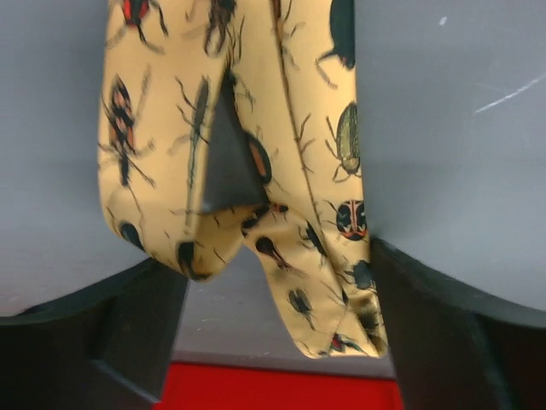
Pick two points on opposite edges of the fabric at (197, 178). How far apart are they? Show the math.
True size ≈ 7.6 cm
Edges: (99, 180), (361, 176)
Size in the image = √((361 - 99)² + (180 - 176)²) = 262 px
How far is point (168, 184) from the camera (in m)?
0.09
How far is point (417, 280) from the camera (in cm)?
9.9
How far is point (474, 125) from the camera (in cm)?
10.9
